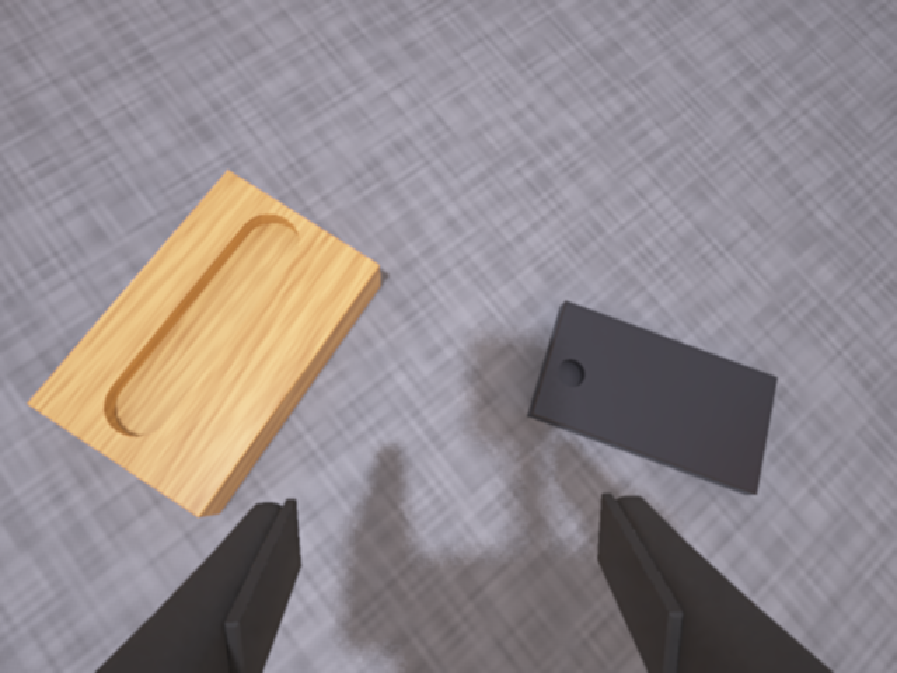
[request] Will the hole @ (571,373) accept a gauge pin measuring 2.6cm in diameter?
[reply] no
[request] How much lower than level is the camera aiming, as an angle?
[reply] 74°
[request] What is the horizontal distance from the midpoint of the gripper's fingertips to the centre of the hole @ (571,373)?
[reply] 10.0cm
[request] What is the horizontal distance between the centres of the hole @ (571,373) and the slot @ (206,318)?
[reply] 17.3cm
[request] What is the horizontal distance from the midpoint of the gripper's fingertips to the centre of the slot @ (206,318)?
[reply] 12.5cm
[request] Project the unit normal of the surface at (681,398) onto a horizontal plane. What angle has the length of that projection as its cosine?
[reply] 90°
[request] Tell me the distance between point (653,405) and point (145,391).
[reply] 24.0cm
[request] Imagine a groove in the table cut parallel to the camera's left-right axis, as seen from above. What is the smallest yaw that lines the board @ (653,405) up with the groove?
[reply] 19°
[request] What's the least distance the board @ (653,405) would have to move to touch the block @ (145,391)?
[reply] 9.3cm
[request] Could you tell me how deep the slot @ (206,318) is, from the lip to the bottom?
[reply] 1.0cm
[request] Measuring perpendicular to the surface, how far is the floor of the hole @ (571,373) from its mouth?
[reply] 0.7cm
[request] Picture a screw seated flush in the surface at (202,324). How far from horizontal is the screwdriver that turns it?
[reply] 90°
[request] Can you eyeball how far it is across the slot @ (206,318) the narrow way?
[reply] 2.8cm
